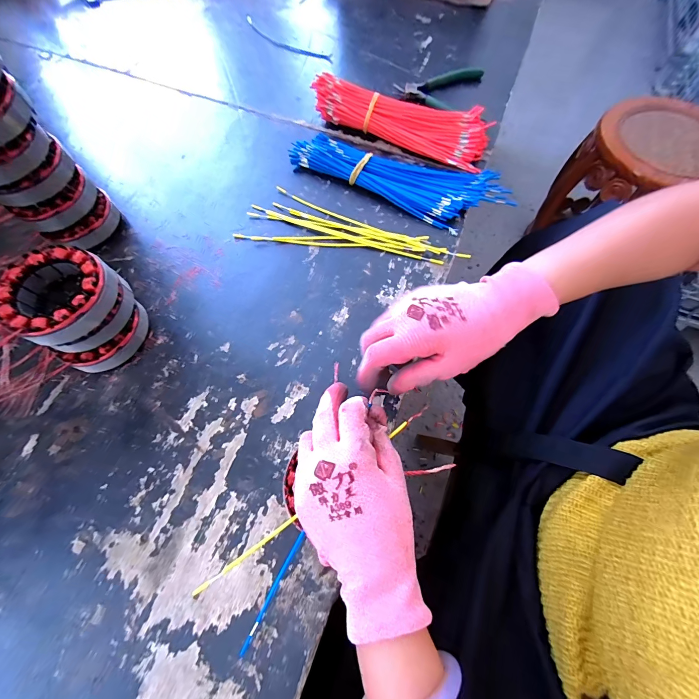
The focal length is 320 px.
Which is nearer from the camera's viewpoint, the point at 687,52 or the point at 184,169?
the point at 184,169

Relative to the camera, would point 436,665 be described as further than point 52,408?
No

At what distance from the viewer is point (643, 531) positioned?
0.812 ft

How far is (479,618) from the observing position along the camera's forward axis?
328mm

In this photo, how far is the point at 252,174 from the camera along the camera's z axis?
446mm

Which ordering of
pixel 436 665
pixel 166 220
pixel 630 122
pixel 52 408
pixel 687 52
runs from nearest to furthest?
pixel 436 665, pixel 52 408, pixel 166 220, pixel 630 122, pixel 687 52

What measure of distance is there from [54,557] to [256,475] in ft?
0.583

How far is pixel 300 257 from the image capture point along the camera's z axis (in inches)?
15.45

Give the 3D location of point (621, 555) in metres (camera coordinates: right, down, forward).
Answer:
(0.213, 0.162, 0.252)

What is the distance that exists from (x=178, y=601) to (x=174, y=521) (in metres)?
0.059

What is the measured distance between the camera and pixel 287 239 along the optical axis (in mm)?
398

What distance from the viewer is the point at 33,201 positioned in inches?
13.17

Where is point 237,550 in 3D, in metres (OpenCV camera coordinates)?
(-0.094, 0.168, 0.269)

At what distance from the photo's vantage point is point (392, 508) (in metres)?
0.211

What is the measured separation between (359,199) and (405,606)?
1.385 feet

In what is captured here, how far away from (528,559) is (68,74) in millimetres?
935

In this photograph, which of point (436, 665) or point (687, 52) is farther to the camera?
point (687, 52)

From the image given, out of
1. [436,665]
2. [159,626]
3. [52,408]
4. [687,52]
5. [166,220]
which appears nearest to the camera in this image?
[436,665]

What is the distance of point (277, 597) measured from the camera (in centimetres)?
25.5

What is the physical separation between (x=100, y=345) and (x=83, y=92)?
1.550 feet

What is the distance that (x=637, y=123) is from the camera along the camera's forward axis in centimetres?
75.1

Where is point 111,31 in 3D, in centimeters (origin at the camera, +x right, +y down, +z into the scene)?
(-42.2, -56.4, 57.1)

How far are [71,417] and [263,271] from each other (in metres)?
0.245
